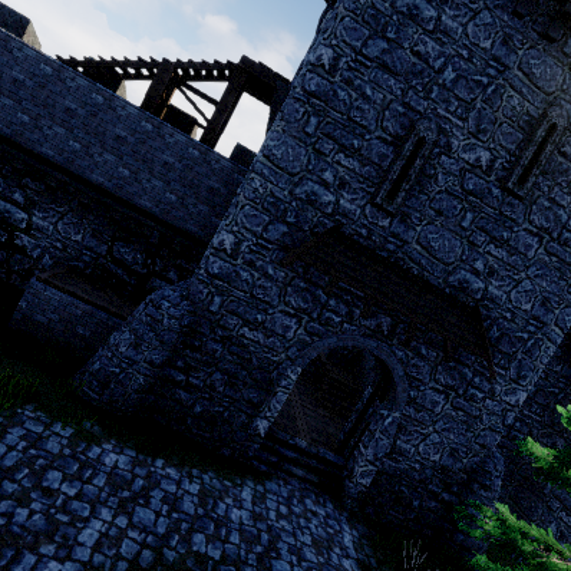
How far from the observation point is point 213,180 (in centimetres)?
1410

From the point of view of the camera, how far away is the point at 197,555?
8.09 meters

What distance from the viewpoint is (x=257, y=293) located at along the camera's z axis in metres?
11.7

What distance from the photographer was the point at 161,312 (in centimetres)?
1123

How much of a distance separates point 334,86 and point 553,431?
14.2 m

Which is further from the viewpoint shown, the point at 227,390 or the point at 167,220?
the point at 167,220

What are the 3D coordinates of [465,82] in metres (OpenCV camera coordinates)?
(4.46, -5.01, 11.20)

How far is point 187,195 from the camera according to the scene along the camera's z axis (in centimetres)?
1413

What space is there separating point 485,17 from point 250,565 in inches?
517

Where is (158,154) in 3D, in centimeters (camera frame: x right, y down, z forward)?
(-374, -389, 1387)

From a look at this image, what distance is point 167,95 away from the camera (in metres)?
15.9

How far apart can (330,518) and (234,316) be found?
5632 mm

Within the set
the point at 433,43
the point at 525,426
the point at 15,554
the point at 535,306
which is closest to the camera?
the point at 15,554

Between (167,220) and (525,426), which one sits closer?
(167,220)

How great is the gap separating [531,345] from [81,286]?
12.9 m

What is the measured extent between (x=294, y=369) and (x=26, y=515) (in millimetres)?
6542

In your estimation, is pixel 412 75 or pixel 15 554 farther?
pixel 412 75

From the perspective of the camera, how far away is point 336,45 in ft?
35.5

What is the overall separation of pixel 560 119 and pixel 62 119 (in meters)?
13.5

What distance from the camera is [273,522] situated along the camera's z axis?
9950mm

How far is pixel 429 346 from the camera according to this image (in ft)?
40.3

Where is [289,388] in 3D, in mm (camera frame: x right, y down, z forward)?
(113, 2673, 11920)

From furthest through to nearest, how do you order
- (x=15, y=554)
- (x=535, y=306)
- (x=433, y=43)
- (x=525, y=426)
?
(x=525, y=426) > (x=535, y=306) > (x=433, y=43) > (x=15, y=554)
